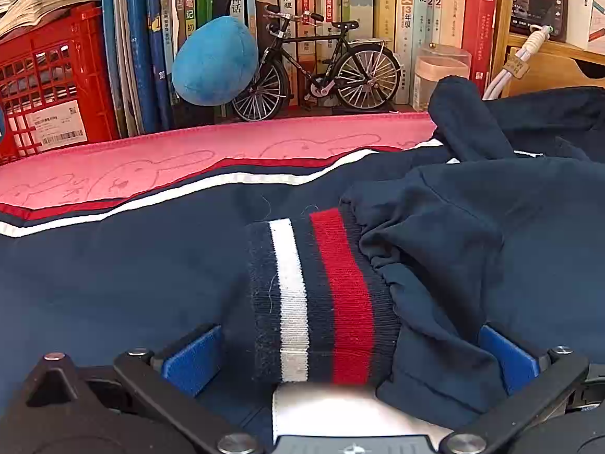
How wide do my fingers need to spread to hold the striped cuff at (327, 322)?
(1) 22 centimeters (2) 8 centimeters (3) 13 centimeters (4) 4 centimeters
(4)
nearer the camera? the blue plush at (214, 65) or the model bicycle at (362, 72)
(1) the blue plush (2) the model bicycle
(1)
